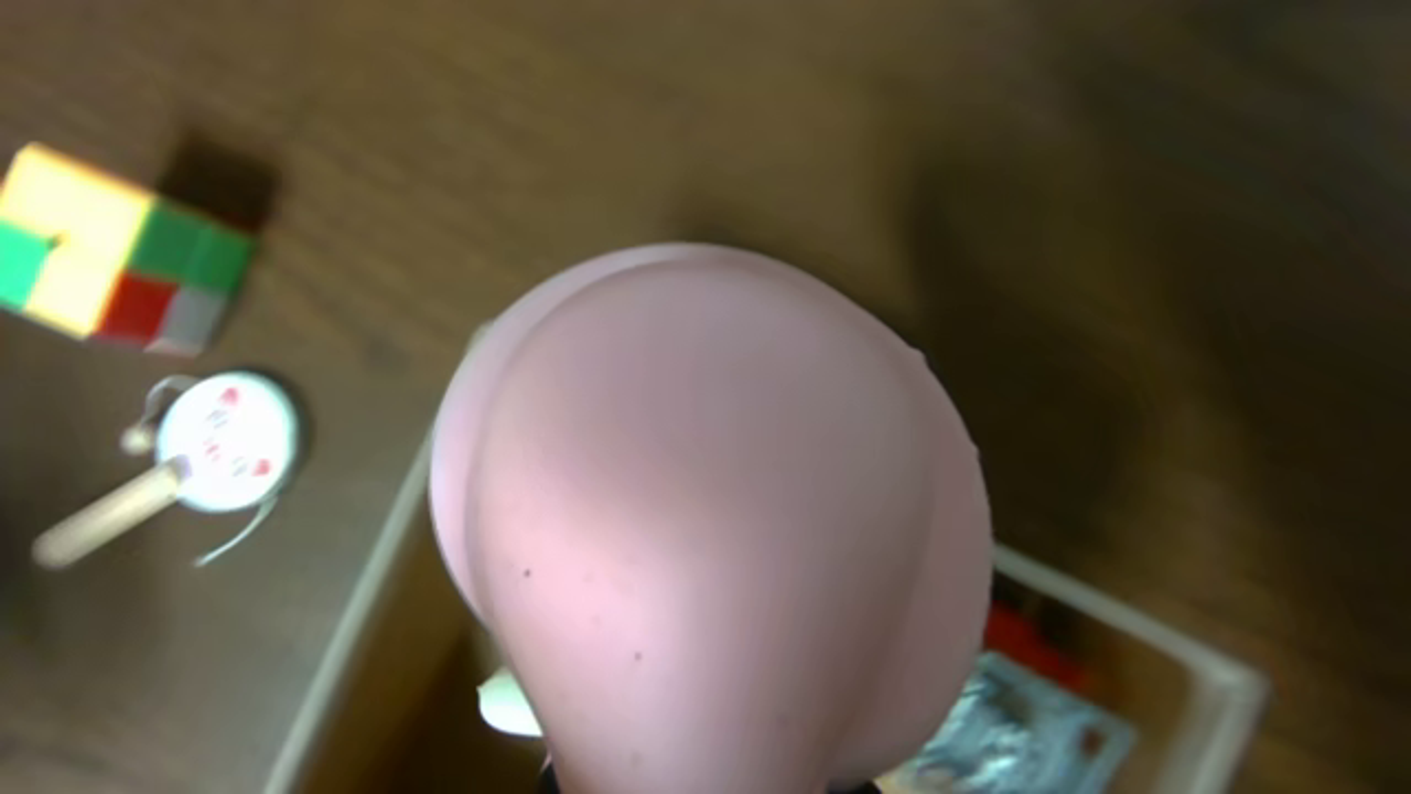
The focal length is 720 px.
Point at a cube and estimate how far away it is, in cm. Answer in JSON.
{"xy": [120, 263], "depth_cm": 22.7}
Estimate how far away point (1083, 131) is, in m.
0.257
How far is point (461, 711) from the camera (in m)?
0.262
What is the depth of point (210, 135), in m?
0.282
